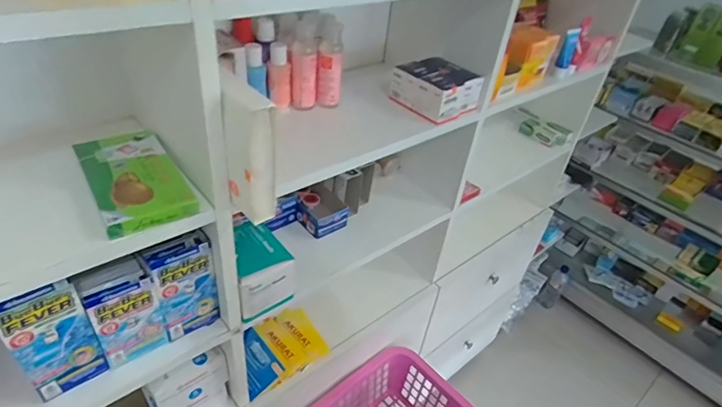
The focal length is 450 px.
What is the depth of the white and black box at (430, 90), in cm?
76.0
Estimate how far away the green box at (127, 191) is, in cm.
51.2
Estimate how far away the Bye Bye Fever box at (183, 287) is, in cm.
58.7
